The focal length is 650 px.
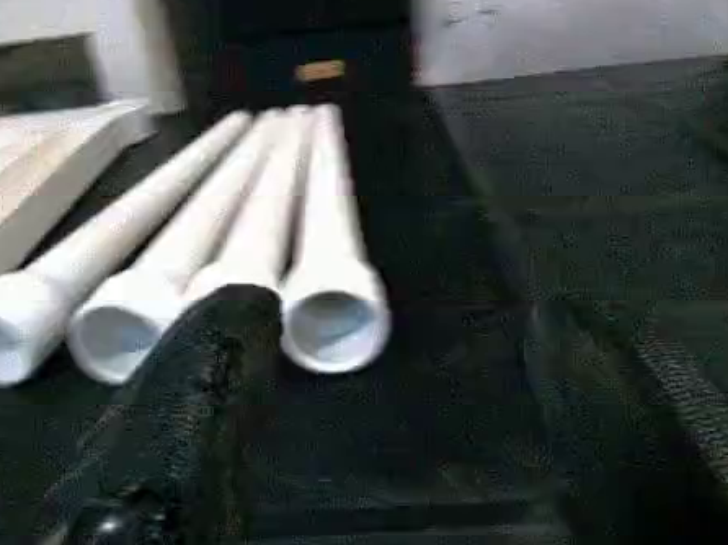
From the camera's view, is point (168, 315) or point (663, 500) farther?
point (168, 315)

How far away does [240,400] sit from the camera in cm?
8.0

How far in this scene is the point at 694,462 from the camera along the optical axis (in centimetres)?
6.7

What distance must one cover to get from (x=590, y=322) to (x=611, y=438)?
1.5 cm

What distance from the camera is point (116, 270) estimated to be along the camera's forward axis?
41.0cm

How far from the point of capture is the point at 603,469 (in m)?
0.082

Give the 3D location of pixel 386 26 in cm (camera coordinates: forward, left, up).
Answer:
(81.4, -2.7, 31.4)

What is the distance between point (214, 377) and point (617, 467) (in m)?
0.050

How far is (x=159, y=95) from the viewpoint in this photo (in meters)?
0.801

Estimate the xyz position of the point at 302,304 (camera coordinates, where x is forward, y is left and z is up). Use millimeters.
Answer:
(315, 30, -15)

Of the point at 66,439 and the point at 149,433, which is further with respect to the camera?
the point at 66,439

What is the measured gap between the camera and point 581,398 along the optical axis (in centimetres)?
8.6

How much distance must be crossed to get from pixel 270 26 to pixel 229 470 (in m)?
0.813

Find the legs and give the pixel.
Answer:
(186, 256)

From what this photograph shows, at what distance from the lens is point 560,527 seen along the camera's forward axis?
230 millimetres

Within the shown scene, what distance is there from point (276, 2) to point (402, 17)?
158mm

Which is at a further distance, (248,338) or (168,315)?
(168,315)

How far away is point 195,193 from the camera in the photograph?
520mm
